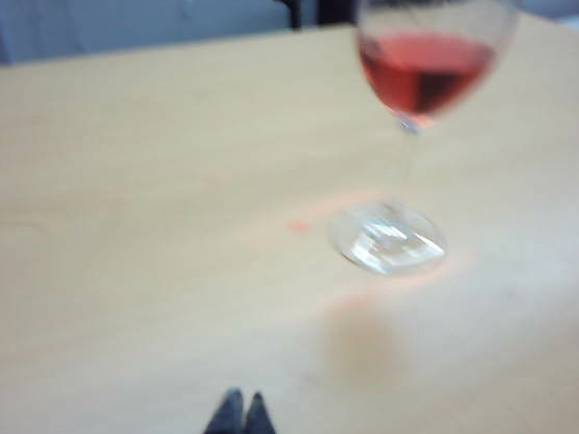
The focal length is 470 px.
- In this picture, how far from the camera is the table near <106, 240>?
- 32.7 cm
- Give me the range from the camera to the surface at <71, 408>.
- 22.5 cm
- Quick one: depth of the goblet near <421, 68>?
- 20.8 cm
- For this photo, is the surface at <31, 231> or the surface at <246, 405> closer to the camera?
- The surface at <246, 405>
